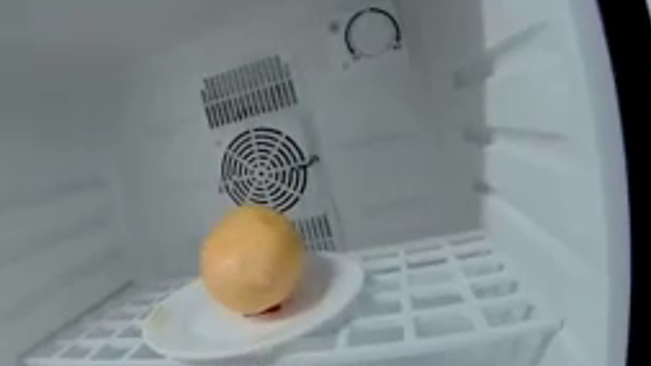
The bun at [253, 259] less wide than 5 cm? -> No
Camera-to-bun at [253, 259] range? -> Around 21.8 cm.
